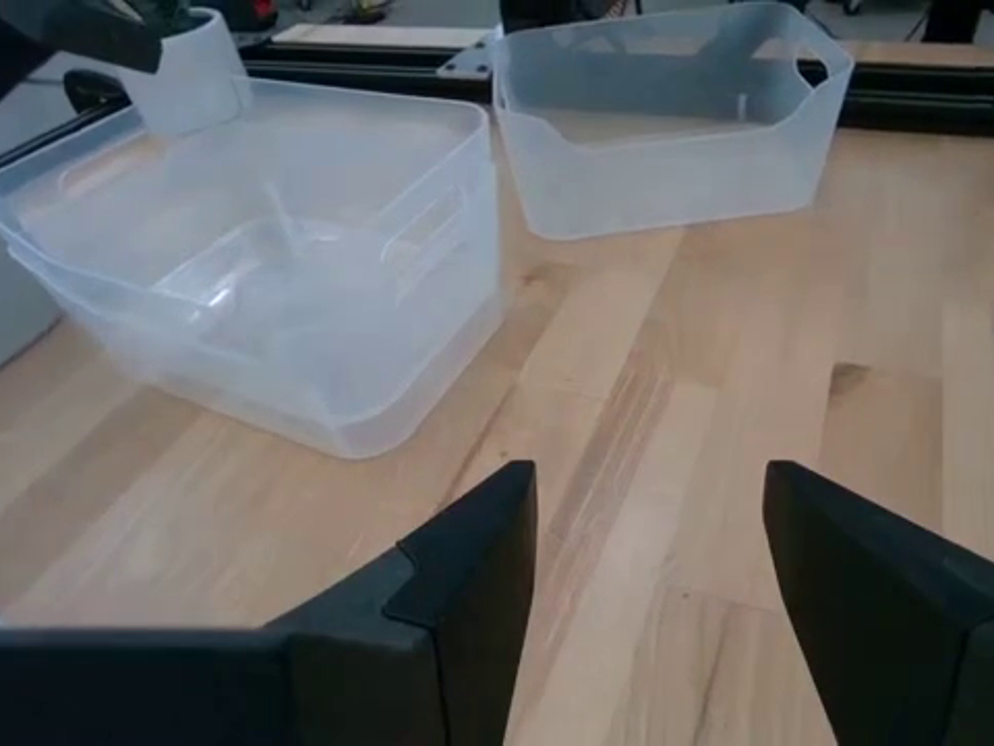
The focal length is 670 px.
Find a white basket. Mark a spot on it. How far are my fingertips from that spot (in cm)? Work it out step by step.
Where the fingertips would meet: at (645, 496), depth ≈ 11.0 cm
White basket: at (727, 146), depth ≈ 36.8 cm
Forward = object depth − fingertip depth = 36.8 − 11.0 = 25.8 cm
Right of the fingertips ≈ 6.9 cm
Down from the fingertips ≈ -14.7 cm
Straight-line distance = √(forward² + right² + down²) = √(25.8² + 6.9² + (-14.7)²) = 30.5 cm
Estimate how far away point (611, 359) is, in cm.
32.7
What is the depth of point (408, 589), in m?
0.07
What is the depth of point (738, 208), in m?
0.40
